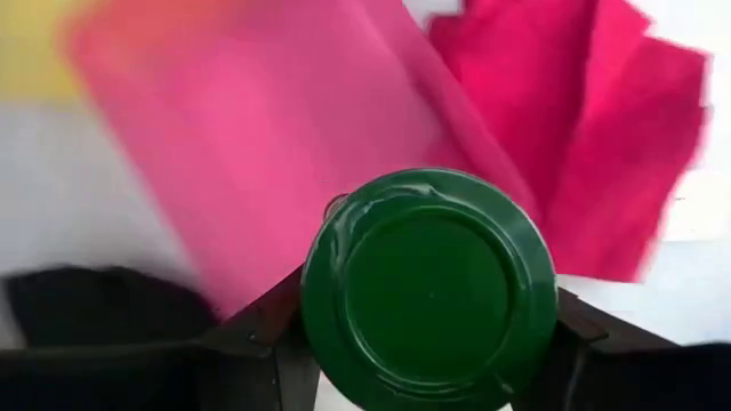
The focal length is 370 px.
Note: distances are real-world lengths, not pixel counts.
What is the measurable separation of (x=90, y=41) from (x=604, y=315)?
0.309 m

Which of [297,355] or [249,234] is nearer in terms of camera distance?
[297,355]

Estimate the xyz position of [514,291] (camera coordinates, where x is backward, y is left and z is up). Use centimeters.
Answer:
(-6.6, -2.6, -1.5)

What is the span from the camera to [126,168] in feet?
0.935

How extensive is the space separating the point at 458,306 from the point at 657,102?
243mm

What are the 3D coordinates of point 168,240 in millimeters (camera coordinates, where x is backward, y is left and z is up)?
(-284, 154, -25)

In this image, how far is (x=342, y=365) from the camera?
67 mm

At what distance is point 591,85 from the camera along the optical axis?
219 millimetres

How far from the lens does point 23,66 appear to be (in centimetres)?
28.7

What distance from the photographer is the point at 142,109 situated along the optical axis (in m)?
0.271

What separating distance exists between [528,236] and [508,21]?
8.24 inches

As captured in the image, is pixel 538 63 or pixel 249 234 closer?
pixel 538 63

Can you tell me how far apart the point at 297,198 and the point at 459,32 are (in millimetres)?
155

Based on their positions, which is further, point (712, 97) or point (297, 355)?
point (712, 97)

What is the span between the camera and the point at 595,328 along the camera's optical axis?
0.063 m

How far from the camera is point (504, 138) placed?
23.8 cm

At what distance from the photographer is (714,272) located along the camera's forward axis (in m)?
0.260

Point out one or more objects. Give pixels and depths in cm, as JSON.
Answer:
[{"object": "small green-lidded spice jar", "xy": [428, 284], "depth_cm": 6.7}]
